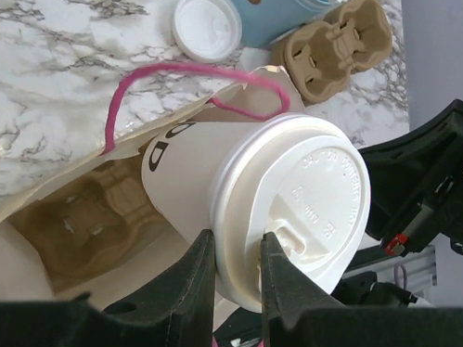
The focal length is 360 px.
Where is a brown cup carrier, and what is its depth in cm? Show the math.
Location: (344, 44)
Edge pixels: (318, 22), (351, 73)
Apparent size = sqrt((351 - 318)^2 + (73 - 22)^2) = 61 px
Real size ≈ 9.0 cm
Depth = focal length * real size / apparent size = 360 * 9.0 / 61 = 53.1 cm
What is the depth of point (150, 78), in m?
0.470
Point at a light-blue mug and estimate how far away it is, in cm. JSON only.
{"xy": [273, 1], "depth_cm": 44.7}
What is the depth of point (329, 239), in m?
0.171
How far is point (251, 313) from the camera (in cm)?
3.3
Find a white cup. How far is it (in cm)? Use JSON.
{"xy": [287, 175], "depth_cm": 14.0}
